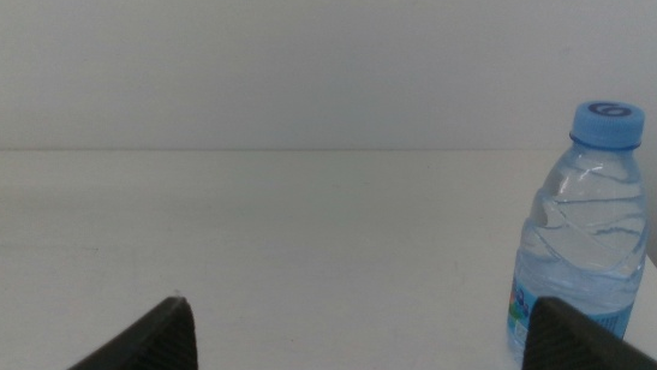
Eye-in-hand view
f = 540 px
<question>What distance separates the spot at (451,66) from the camera (cm)?</question>
<answer>59 centimeters.</answer>
<question>the depth at the spot at (350,208) (cm)?</question>
<answer>51 centimeters.</answer>
<question>Okay, the spot at (0,63) versus the spot at (239,249): which one's closer to the camera?</question>
<answer>The spot at (239,249).</answer>
<question>Of the spot at (633,173) and the spot at (370,237), which lies nearer to the camera?</question>
<answer>The spot at (633,173).</answer>
<question>how far away is the spot at (483,77) from the camera in this shot
Measure in cm.</question>
<answer>59 centimeters.</answer>
<question>Please determine how far apart the spot at (451,66) and the spot at (350,208) are. Measure in cm.</question>
<answer>21 centimeters.</answer>
